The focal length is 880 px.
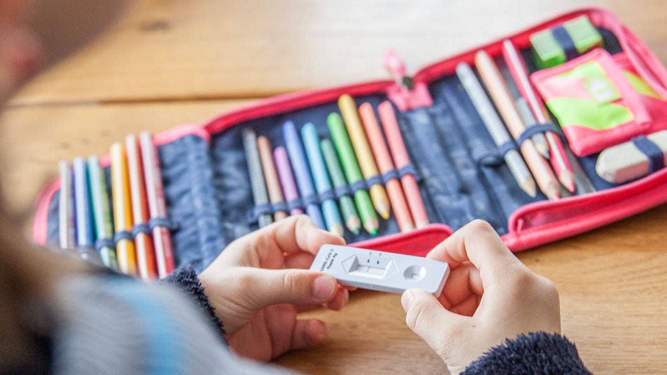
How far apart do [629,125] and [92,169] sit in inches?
18.5

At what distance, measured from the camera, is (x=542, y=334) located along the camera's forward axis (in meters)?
0.54

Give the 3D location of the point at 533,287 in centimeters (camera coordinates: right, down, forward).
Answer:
(13, 7, 58)

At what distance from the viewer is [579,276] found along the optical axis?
653 millimetres

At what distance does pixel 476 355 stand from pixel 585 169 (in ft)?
0.75

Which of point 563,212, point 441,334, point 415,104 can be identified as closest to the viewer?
point 441,334

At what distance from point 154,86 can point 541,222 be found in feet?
1.47

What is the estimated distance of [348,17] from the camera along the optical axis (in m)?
0.98

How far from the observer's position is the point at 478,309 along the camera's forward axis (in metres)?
0.58

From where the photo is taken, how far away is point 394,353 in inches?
24.4

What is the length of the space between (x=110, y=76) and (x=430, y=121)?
0.37 metres

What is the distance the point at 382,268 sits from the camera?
640 millimetres

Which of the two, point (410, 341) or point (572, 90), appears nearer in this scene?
point (410, 341)

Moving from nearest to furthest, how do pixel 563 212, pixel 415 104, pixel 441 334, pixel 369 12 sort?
1. pixel 441 334
2. pixel 563 212
3. pixel 415 104
4. pixel 369 12

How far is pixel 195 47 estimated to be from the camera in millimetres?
980

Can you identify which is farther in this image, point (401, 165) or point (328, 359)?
point (401, 165)

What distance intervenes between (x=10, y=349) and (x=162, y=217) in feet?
1.57

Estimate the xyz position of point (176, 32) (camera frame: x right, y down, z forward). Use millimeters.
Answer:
(-181, -178, 1015)

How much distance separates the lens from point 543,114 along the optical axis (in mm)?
758

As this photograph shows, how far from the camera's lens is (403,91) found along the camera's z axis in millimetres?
840

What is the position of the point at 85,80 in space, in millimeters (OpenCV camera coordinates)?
(-271, -117, 961)

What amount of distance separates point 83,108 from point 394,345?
18.3 inches

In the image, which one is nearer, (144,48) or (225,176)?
(225,176)
